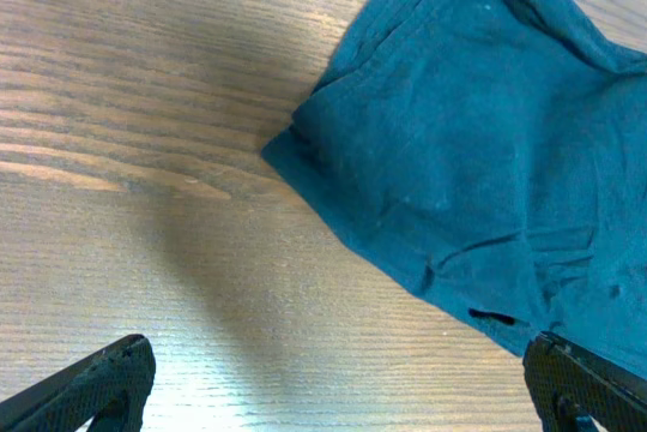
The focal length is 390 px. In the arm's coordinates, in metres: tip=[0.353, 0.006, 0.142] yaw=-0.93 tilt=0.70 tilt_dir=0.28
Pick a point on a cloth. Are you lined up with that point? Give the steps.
Cloth: pixel (499, 144)
Going straight down, the gripper lands at: (267, 317)
Offset right in the image ≈ 0.171 m
Offset up in the image ≈ 0.128 m
Image right, in the arm's axes = (cos(yaw), sin(yaw)) = (cos(-0.93), sin(-0.93)) = (0.598, -0.802)
Image up, in the arm's axes = (-sin(yaw), cos(yaw)) = (0.802, 0.598)
Move = offset right × image right + offset up × image up = 0.171 × (0.598, -0.802) + 0.128 × (0.802, 0.598) = (0.205, -0.061) m
Target = tip + move = (0.353, 0.006) + (0.205, -0.061) = (0.558, -0.055) m
Length of the move = √(0.205² + (-0.061)²) = 0.214 m
Lined up (within 0.02 m)? 0.214 ≥ 0.02, so no
